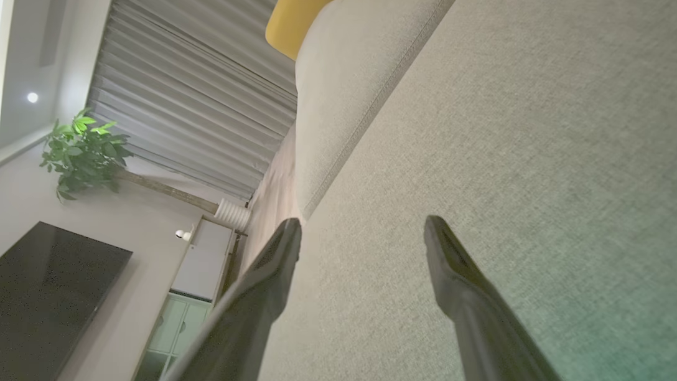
What's the range from the camera to point 447,361?
14 cm
Check if point 62,315 is closer to camera than point 175,243.
Yes
Which is closer to the camera if you compare point 141,40 and point 513,325?
Point 513,325
closer to camera: point 400,113 or point 75,189?
Point 400,113
How far is it from point 513,325 over to point 141,40?
414 cm
What's the length of the vector from point 175,243 to point 62,315?
109 cm
What is the true 3D distance from point 75,189 to point 447,361?
379 cm
